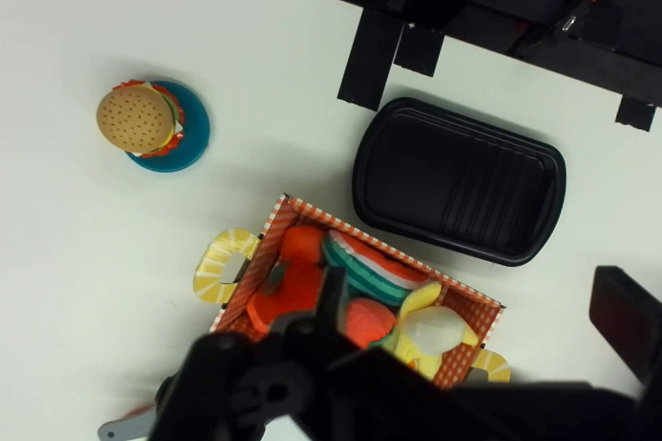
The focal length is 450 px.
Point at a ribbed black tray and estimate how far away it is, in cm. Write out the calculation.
Location: (408, 178)
Edges: (357, 150), (559, 218)
Span in the image = √((559 - 357)² + (218 - 150)²) = 213 px
Actual span ≈ 25.8 cm
Distance = focal length × actual span / span in the image = 450 × 25.8 / 213 = 54.5 cm
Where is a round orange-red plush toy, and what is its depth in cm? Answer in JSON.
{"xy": [301, 243], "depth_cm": 49.1}
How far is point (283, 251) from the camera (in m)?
0.507
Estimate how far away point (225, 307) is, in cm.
45.1
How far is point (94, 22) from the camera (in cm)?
48.7
